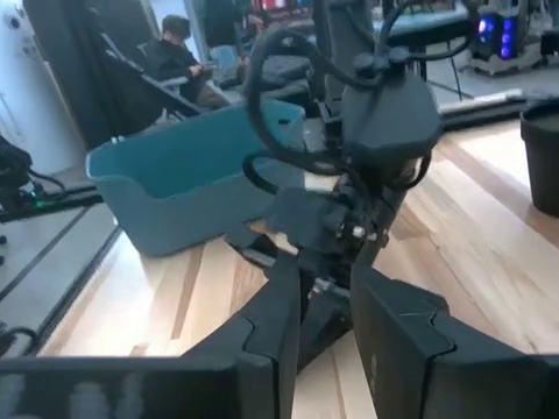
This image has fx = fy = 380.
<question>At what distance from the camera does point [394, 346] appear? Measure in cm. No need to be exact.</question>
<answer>8 centimeters</answer>
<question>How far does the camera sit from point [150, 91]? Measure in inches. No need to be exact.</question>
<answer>25 inches</answer>
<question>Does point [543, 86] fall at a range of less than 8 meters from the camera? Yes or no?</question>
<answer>yes</answer>
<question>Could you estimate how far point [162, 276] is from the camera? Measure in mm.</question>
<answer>438 millimeters</answer>
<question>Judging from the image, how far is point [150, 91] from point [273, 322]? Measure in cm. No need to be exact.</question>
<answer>64 centimeters</answer>
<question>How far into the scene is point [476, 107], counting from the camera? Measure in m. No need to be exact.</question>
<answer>0.70 meters</answer>
